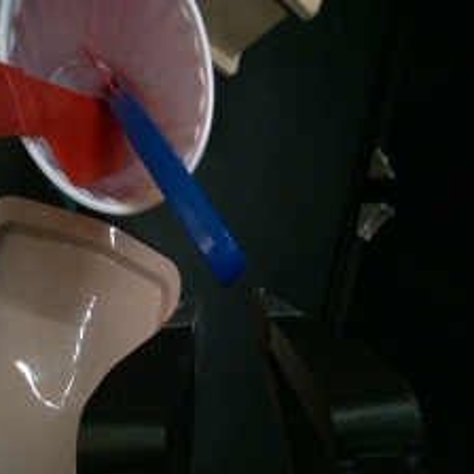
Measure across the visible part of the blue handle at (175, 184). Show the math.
Physical size ≈ 1.2 cm
Edge pixels: (163, 192), (189, 175)
Apparent size = sqrt((189 - 163)^2 + (192 - 175)^2) = 31 px
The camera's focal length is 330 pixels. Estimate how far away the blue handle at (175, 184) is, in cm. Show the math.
Depth = focal length * physical size / apparent size = 330 * 1.2 / 31 = 12.8 cm
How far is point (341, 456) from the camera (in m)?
0.07
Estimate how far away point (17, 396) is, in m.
0.23
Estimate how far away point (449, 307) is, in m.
0.28
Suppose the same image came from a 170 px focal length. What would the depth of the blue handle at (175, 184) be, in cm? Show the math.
Depth = focal length * physical size / apparent size = 170 * 1.2 / 31 = 6.6 cm
